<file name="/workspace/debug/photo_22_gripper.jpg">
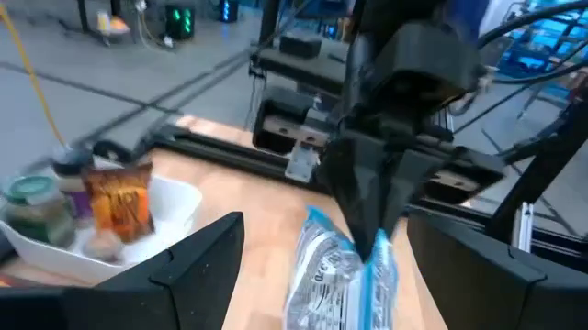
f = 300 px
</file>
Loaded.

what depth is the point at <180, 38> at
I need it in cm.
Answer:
About 425.2 cm.
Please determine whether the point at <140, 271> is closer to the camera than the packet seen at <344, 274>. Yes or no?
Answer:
Yes
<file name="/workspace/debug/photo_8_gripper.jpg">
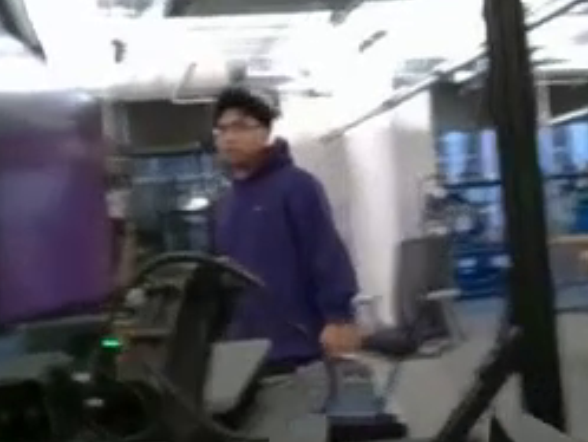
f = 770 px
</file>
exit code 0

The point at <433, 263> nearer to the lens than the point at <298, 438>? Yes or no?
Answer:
No
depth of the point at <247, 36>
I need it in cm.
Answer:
Estimated at 522.0 cm.
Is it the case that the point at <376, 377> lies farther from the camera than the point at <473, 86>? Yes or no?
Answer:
No
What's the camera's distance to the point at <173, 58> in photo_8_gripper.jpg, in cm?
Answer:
The camera is 525.8 cm from the point at <173, 58> in photo_8_gripper.jpg.
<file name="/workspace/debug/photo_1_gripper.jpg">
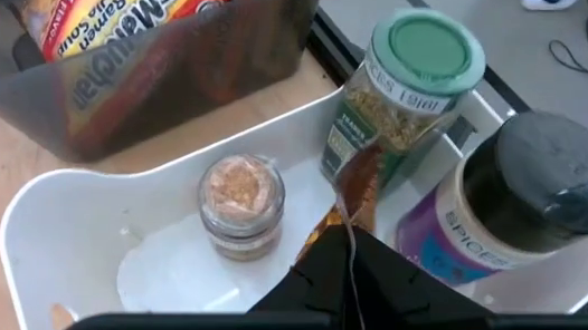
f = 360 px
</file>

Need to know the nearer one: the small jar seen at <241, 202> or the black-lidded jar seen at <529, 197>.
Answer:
That would be the black-lidded jar.
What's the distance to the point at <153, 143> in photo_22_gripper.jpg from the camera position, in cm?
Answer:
60.2 cm or so.
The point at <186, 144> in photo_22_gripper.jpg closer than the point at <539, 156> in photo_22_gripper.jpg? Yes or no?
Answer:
No
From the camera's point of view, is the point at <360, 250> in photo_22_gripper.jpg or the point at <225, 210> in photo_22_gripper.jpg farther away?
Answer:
That would be the point at <225, 210> in photo_22_gripper.jpg.
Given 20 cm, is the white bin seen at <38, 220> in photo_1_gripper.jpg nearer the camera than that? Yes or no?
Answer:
Yes
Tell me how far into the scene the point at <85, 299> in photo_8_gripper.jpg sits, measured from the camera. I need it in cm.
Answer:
The depth is 126.8 cm.
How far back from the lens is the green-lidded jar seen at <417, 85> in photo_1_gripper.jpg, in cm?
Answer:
Estimated at 12.7 cm.
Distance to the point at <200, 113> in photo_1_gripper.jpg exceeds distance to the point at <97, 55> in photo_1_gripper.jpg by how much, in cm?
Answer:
Around 8.2 cm deeper.
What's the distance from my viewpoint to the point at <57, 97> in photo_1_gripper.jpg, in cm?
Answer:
The point at <57, 97> in photo_1_gripper.jpg sits about 17.1 cm away.
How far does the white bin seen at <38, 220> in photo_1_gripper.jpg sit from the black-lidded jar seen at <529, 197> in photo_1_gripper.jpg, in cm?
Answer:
It's about 16.5 cm.
